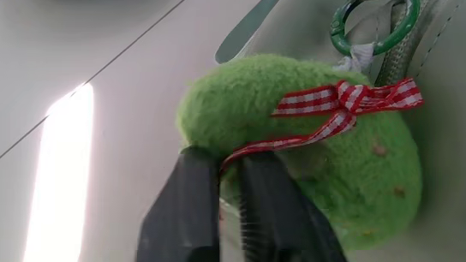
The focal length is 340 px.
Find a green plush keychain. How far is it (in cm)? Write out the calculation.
Location: (337, 131)
Opposite edges: (178, 126), (421, 172)
Span in pixels = sqrt((421 - 178)**2 + (172 - 126)**2) = 247 px
Real span ~ 6.5 cm
Depth = focal length * real span / span in pixels = 340 * 6.5 / 247 = 8.9 cm
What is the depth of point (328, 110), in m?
0.083
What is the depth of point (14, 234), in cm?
21.8
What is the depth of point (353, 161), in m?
0.087
